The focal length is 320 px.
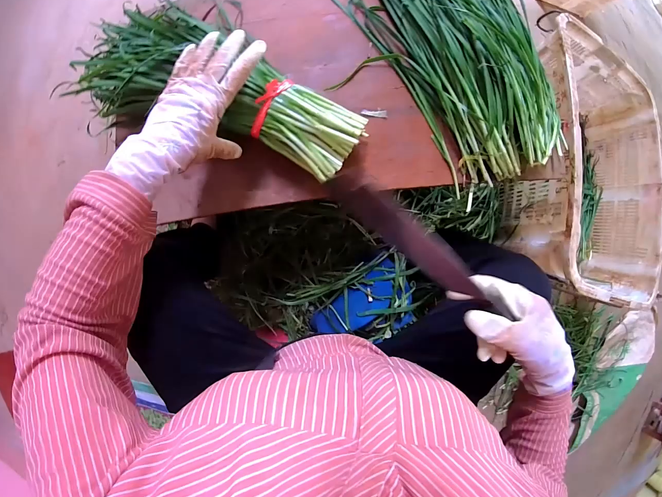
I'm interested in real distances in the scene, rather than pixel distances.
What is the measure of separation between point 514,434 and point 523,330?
0.15 metres

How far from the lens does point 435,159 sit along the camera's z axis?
449mm

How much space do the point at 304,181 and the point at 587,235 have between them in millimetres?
985

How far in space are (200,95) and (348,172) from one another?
0.734 ft

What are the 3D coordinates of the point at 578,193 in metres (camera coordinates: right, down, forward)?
(0.467, -0.107, 0.455)

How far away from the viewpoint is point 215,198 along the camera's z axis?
1.354 feet

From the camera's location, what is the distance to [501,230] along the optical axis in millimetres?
782

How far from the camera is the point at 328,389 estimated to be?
0.23 m

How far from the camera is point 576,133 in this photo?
455 millimetres

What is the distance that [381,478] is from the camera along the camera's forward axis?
0.494 ft

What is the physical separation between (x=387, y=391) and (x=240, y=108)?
1.117 ft

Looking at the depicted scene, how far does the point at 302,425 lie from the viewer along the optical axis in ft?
0.64

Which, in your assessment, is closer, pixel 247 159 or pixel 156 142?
pixel 156 142

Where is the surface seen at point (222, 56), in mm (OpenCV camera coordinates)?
(-113, -207, 279)

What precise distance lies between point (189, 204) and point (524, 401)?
503 millimetres

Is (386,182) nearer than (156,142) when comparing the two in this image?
No

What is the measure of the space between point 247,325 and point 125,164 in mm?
547

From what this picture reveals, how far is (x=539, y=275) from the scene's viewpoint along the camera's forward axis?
348 mm

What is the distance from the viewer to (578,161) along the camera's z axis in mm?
457

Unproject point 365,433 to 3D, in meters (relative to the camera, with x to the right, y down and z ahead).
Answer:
(0.025, 0.128, 0.192)
